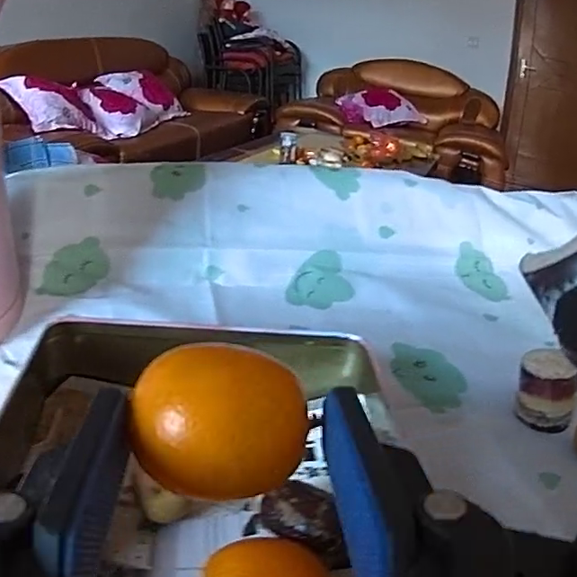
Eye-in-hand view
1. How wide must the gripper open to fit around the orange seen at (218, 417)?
0.036m
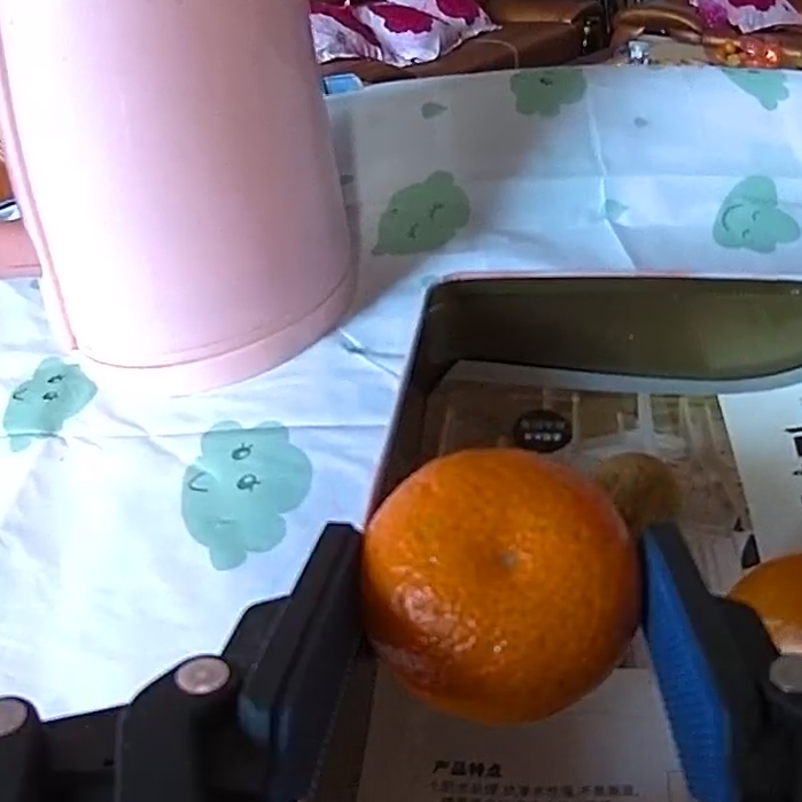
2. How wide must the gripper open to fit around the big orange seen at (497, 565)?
0.042m
